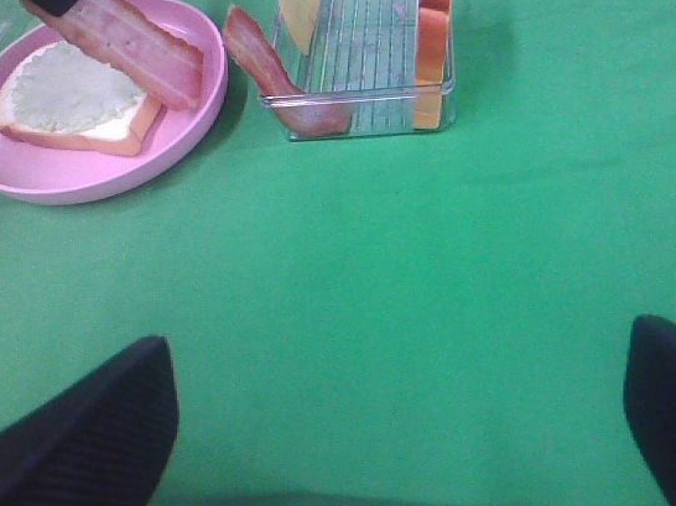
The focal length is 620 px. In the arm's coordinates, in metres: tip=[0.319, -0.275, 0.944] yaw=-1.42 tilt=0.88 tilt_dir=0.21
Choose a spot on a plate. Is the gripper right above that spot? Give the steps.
Plate: at (35, 175)
Spot straight below the gripper: (408, 485)
Gap right in the image ≈ -0.261 m
Gap up in the image ≈ 0.210 m
Image right, in the arm's axes = (cos(yaw), sin(yaw)) = (cos(-1.42), sin(-1.42)) = (0.150, -0.989)
Image up, in the arm's axes = (-sin(yaw), cos(yaw)) = (0.989, 0.150)
Move = gap right * image right + gap up * image up = -0.261 * (0.150, -0.989) + 0.210 * (0.989, 0.150) = (0.169, 0.290) m
New position = tip + move = (0.319, -0.275) + (0.169, 0.290) = (0.488, 0.015) m
Length of the move = sqrt(0.169^2 + 0.290^2) = 0.336 m
Lined up (within 0.02 m)? 0.336 >= 0.02, so no
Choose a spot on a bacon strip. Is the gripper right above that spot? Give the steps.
Bacon strip: at (112, 32)
Spot straight below the gripper: (408, 485)
Gap right in the image ≈ -0.182 m
Gap up in the image ≈ 0.264 m
Image right, in the arm's axes = (cos(yaw), sin(yaw)) = (cos(-1.42), sin(-1.42)) = (0.150, -0.989)
Image up, in the arm's axes = (-sin(yaw), cos(yaw)) = (0.989, 0.150)
Move = gap right * image right + gap up * image up = -0.182 * (0.150, -0.989) + 0.264 * (0.989, 0.150) = (0.234, 0.220) m
New position = tip + move = (0.319, -0.275) + (0.234, 0.220) = (0.553, -0.055) m
Length of the move = sqrt(0.234^2 + 0.220^2) = 0.321 m
Lined up (within 0.02 m)? 0.321 >= 0.02, so no
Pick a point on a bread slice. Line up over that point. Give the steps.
Bread slice: at (62, 100)
Spot straight below the gripper: (408, 485)
Gap right in the image ≈ -0.242 m
Gap up in the image ≈ 0.257 m
Image right, in the arm's axes = (cos(yaw), sin(yaw)) = (cos(-1.42), sin(-1.42)) = (0.150, -0.989)
Image up, in the arm's axes = (-sin(yaw), cos(yaw)) = (0.989, 0.150)
Move = gap right * image right + gap up * image up = -0.242 * (0.150, -0.989) + 0.257 * (0.989, 0.150) = (0.218, 0.278) m
New position = tip + move = (0.319, -0.275) + (0.218, 0.278) = (0.537, 0.003) m
Length of the move = sqrt(0.218^2 + 0.278^2) = 0.353 m
Lined up before moving (within 0.02 m)? 0.353 >= 0.02, so no
